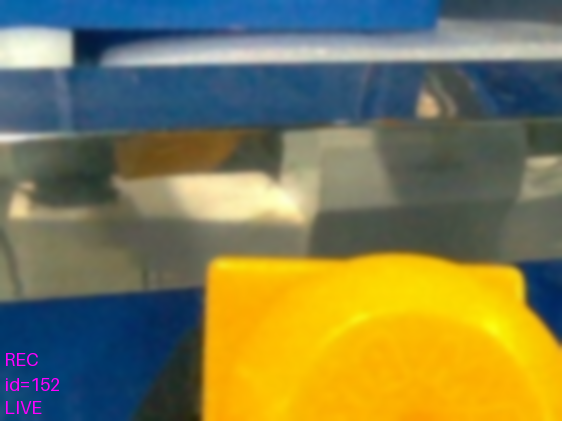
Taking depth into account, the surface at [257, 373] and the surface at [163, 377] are 15mm apart.
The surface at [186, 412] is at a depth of 74mm.
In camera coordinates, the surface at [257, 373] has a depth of 67mm.
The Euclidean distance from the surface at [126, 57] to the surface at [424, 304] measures 164mm.
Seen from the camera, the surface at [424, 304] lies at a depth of 66mm.
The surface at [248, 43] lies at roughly 221mm from the camera.
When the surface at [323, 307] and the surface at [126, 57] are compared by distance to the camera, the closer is the surface at [323, 307].
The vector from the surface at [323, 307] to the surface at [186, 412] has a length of 18mm.
